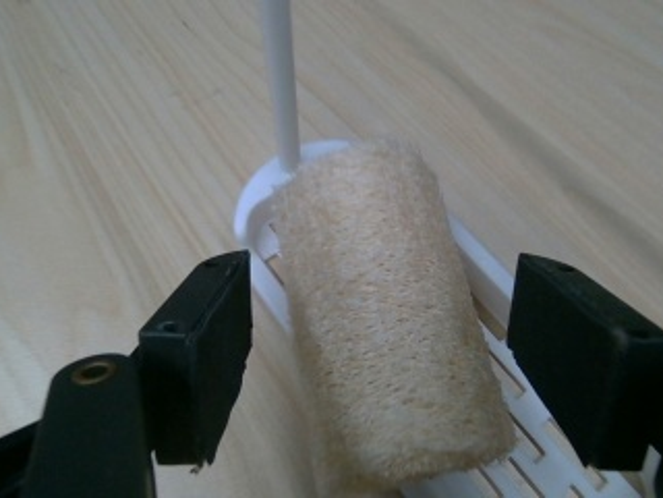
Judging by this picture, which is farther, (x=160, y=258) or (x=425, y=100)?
(x=425, y=100)

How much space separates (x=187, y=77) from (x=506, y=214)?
0.485 ft

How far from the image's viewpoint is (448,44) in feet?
0.70

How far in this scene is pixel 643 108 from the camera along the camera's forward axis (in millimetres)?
198

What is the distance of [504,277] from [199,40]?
0.565ft

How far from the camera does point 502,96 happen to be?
20.0cm

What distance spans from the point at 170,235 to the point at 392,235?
0.09 metres

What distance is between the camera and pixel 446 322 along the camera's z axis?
103mm

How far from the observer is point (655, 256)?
164mm

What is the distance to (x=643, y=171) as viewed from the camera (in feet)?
0.60

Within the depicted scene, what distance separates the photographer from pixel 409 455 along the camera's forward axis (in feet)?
0.30

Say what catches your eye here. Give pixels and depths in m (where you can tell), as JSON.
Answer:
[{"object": "loofah roll", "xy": [386, 312], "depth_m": 0.104}, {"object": "white rack", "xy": [508, 285]}]

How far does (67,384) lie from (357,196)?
0.08m

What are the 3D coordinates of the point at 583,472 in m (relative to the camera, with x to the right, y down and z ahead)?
(0.073, 0.065, 0.129)

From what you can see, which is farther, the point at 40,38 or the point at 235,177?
the point at 40,38

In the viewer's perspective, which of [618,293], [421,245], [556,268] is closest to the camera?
[556,268]

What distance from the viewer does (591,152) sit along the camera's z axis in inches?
7.33

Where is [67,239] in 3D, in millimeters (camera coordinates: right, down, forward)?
(-95, -3, 162)
